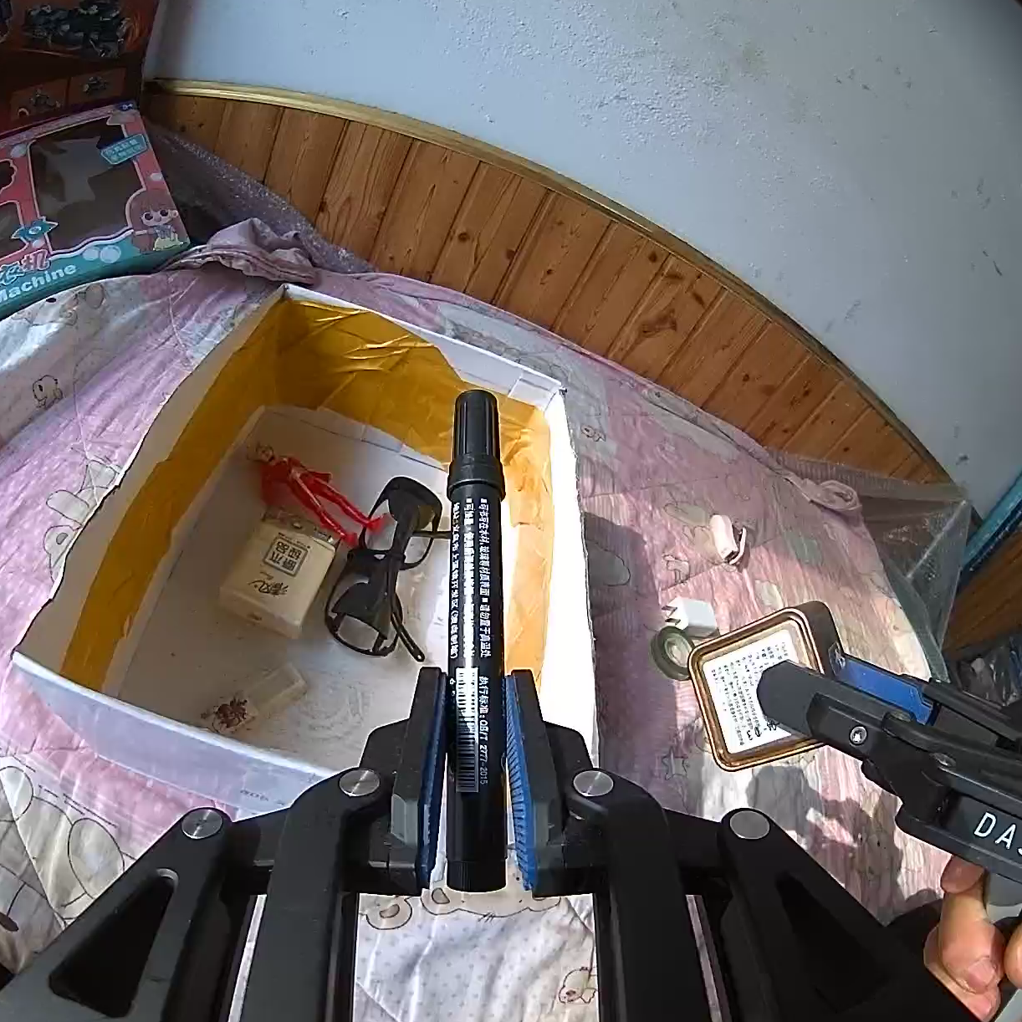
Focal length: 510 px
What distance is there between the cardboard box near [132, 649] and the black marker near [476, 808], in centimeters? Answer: 24.3 centimeters
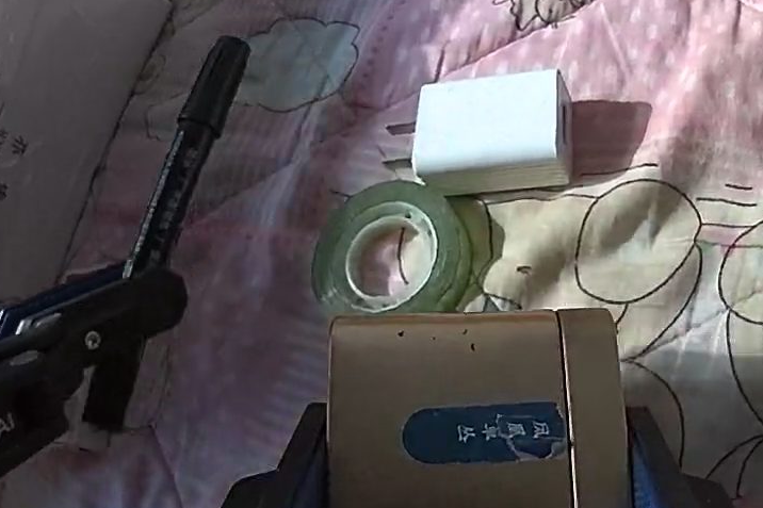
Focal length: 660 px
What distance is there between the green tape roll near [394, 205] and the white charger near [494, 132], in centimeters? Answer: 3.9 centimeters
